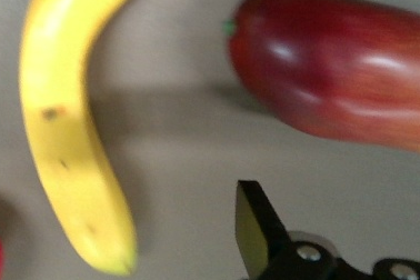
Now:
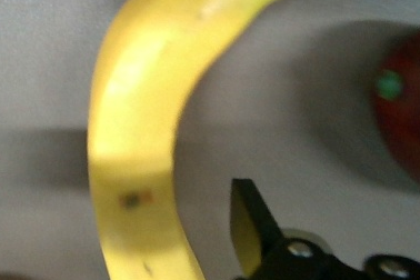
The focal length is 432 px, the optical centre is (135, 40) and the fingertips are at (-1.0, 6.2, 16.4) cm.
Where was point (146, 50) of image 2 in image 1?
[59, 4]
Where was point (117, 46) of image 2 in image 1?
[38, 0]
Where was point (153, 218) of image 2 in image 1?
[67, 127]
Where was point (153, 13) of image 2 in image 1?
out of view
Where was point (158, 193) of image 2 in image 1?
[70, 108]
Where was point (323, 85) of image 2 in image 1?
[202, 32]
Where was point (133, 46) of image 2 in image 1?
[49, 0]
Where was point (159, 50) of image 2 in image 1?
[69, 4]
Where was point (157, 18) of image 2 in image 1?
out of view
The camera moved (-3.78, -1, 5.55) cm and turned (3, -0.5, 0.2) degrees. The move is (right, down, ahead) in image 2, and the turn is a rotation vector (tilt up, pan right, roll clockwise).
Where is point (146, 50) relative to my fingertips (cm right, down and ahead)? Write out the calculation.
Match in image 1: (59, 4)
Lens distortion: small
With the camera's turn undone = (59, 4) rotated by (-3, 0.5, -0.2) degrees = (63, 27)
Parallax in x = 63 - 146 = -83 px
Pixels from centre = 63 - 135 = -72 px
Depth = (focal length * move right - pixels from centre * move ahead) / parallax = (432 * (-3.78) - (-72) * 5.55) / (-83) = (-1632.96 - (-399.6)) / (-83) = -1233.36 / (-83) = 14.9 cm
Right of the camera = (x - centre x) * depth / focal length = (146 - 135) * 14.9 / 432 = 0.4 cm
Down from the camera = (y - centre y) * depth / focal length = (50 - 40) * 14.9 / 432 = 0.3 cm
From the fingertips = (right, down, depth) - fingertips = (0.4, 0.3, 14.9) - (-1.0, 6.2, 16.4) = (1.4, -5.9, -1.5) cm
Between the fingers? no
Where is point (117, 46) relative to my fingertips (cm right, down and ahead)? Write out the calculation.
Match in image 1: (38, 0)
Lens distortion: small
With the camera's turn undone = (38, 0) rotated by (-3, 0.5, -0.2) degrees = (42, 23)
Parallax in x = 42 - 117 = -75 px
Pixels from centre = 42 - 135 = -93 px
Depth = (focal length * move right - pixels from centre * move ahead) / parallax = (432 * (-3.78) - (-93) * 5.55) / (-75) = (-1632.96 - (-516.15)) / (-75) = -1116.81 / (-75) = 14.9 cm
Right of the camera = (x - centre x) * depth / focal length = (117 - 135) * 14.9 / 432 = -0.6 cm
Down from the camera = (y - centre y) * depth / focal length = (46 - 40) * 14.9 / 432 = 0.2 cm
From the fingertips = (right, down, depth) - fingertips = (-0.6, 0.2, 14.9) - (-1.0, 6.2, 16.4) = (0.4, -6.0, -1.5) cm
Between the fingers? no
